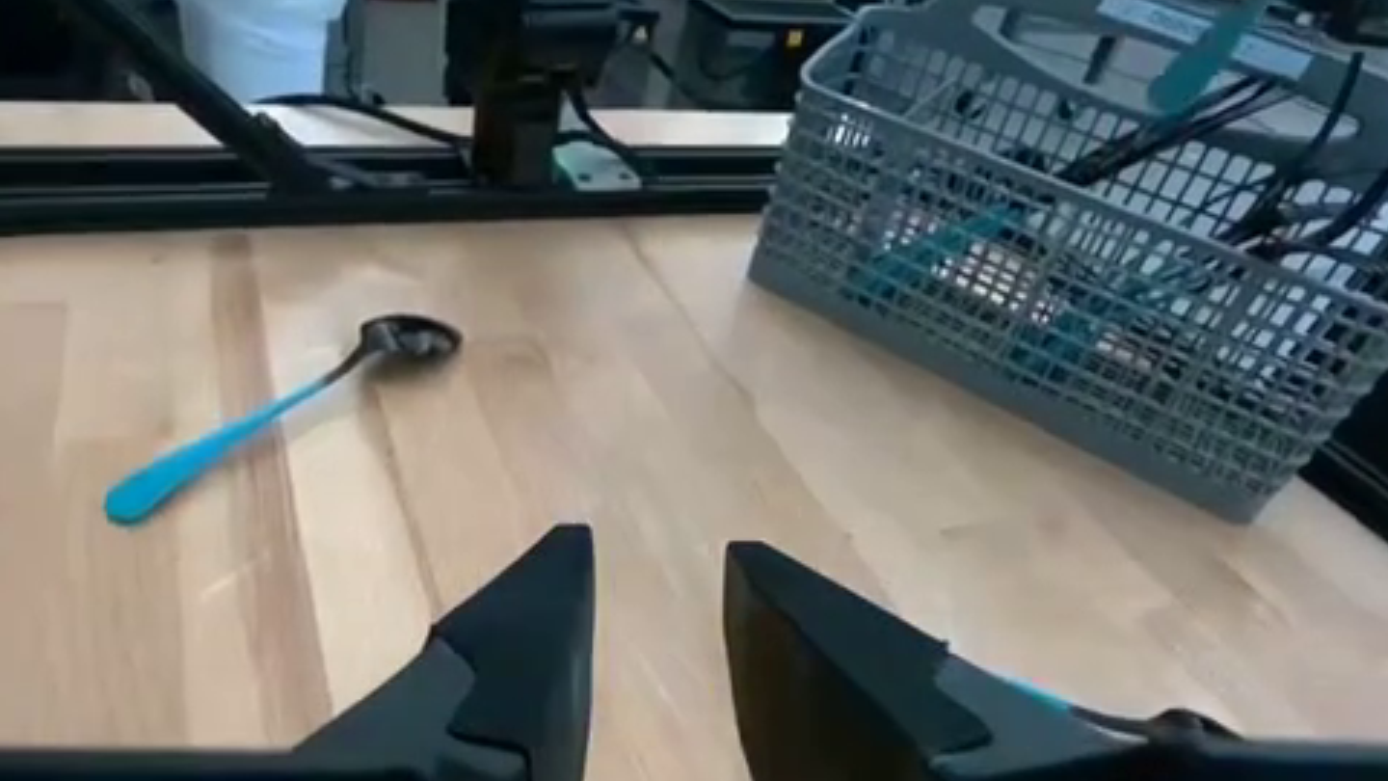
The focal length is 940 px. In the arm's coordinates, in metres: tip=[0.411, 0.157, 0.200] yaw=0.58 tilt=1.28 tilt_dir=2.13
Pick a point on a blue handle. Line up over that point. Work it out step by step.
Blue handle: pixel (137, 498)
Going straight down, the gripper lands: below the image
Error right in the image ≈ -0.172 m
Error up in the image ≈ 0.197 m
Image right, in the arm's axes = (cos(yaw), sin(yaw)) = (cos(0.58), sin(0.58)) = (0.836, 0.548)
Image up, in the arm's axes = (-sin(yaw), cos(yaw)) = (-0.548, 0.836)
Move = error right × image right + error up × image up = -0.172 × (0.836, 0.548) + 0.197 × (-0.548, 0.836) = (-0.252, 0.070) m
Target = tip + move = (0.411, 0.157) + (-0.252, 0.070) = (0.159, 0.227) m
Distance to move = √((-0.252)² + 0.070²) = 0.262 m
Lined up before moving (within 0.02 m)? 0.262 ≥ 0.02, so no
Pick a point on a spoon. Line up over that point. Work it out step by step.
Spoon: pixel (412, 339)
Going straight down, the gripper lands: below the image
Error right in the image ≈ -0.080 m
Error up in the image ≈ 0.321 m
Image right, in the arm's axes = (cos(yaw), sin(yaw)) = (cos(0.58), sin(0.58)) = (0.836, 0.548)
Image up, in the arm's axes = (-sin(yaw), cos(yaw)) = (-0.548, 0.836)
Move = error right × image right + error up × image up = -0.080 × (0.836, 0.548) + 0.321 × (-0.548, 0.836) = (-0.243, 0.225) m
Target = tip + move = (0.411, 0.157) + (-0.243, 0.225) = (0.168, 0.382) m
Distance to move = √((-0.243)² + 0.225²) = 0.331 m
Lined up before moving (within 0.02 m)? 0.331 ≥ 0.02, so no
